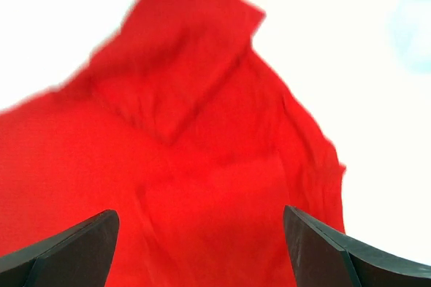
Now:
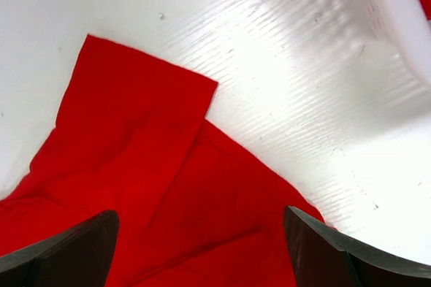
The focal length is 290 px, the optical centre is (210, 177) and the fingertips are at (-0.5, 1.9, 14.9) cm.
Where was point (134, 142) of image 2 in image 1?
[183, 53]
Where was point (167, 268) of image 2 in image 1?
[183, 178]
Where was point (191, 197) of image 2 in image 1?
[222, 113]
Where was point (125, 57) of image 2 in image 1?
out of view
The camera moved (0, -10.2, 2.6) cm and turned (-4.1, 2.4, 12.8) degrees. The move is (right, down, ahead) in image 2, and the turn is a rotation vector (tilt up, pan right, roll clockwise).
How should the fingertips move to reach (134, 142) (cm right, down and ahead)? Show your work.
Match in image 1: (183, 53)
Lens distortion: small
Without the rotation = (183, 53) rotated by (4.1, -2.4, -12.8) degrees = (139, 38)
Shift in y = 38 - 142 = -104 px
Pixels from centre = 38 - 177 = -139 px
Depth = (focal length · move down - pixels from centre · move ahead) / shift = (290 · (-10.2) - (-139) · 2.6) / (-104) = (-2958 - (-361.4)) / (-104) = -2596.6 / (-104) = 25.0 cm
Right of the camera = (x - centre x) · depth / focal length = (134 - 210) · 25.0 / 290 = -6.6 cm
Down from the camera = (y - centre y) · depth / focal length = (142 - 177) · 25.0 / 290 = -3.0 cm
Offset = (right, down, depth) - fingertips = (-6.6, -3.0, 25.0) - (-0.5, 1.9, 14.9) = (-6.1, -4.9, 10.1) cm
Between the fingers? no
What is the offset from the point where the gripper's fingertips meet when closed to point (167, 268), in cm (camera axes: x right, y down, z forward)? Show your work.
Match in image 1: (183, 178)
Lens distortion: small
Without the rotation = (183, 178) rotated by (4.1, -2.4, -12.8) degrees = (169, 165)
Shift in y = 165 - 268 = -103 px
Pixels from centre = 165 - 177 = -12 px
Depth = (focal length · move down - pixels from centre · move ahead) / shift = (290 · (-10.2) - (-12) · 2.6) / (-103) = (-2958 - (-31.2)) / (-103) = -2926.8 / (-103) = 28.4 cm
Right of the camera = (x - centre x) · depth / focal length = (167 - 210) · 28.4 / 290 = -4.2 cm
Down from the camera = (y - centre y) · depth / focal length = (268 - 177) · 28.4 / 290 = 8.9 cm
Offset = (right, down, depth) - fingertips = (-4.2, 8.9, 28.4) - (-0.5, 1.9, 14.9) = (-3.7, 7.0, 13.5) cm
Between the fingers? no
